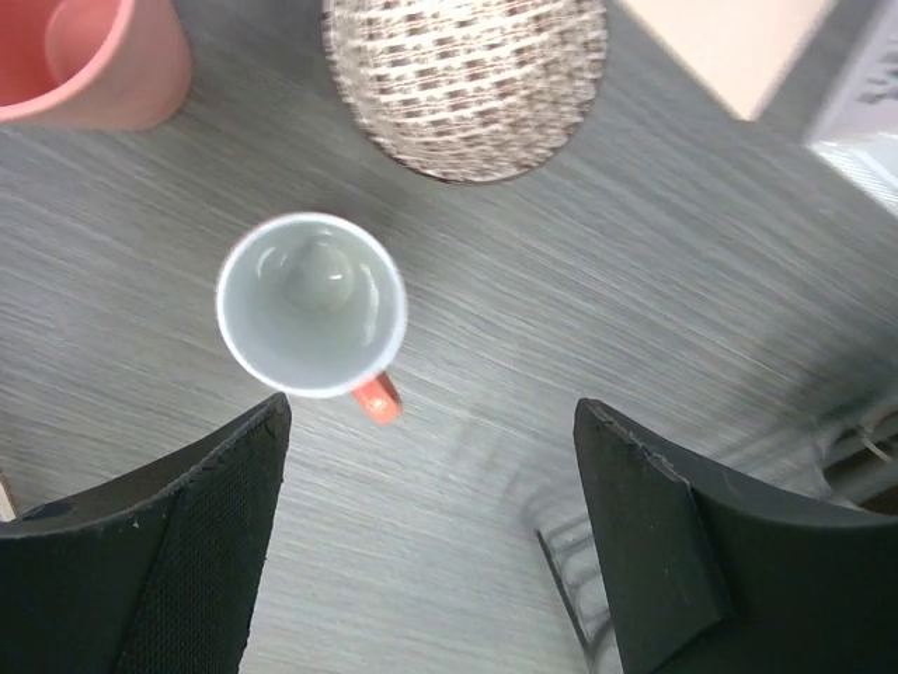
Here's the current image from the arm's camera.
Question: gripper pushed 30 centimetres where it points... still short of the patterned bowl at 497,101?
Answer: nope

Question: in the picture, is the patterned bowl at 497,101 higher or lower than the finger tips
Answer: higher

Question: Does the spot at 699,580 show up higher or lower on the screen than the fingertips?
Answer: lower

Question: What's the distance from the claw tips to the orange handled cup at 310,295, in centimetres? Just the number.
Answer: 15.7

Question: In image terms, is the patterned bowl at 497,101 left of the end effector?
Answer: nope

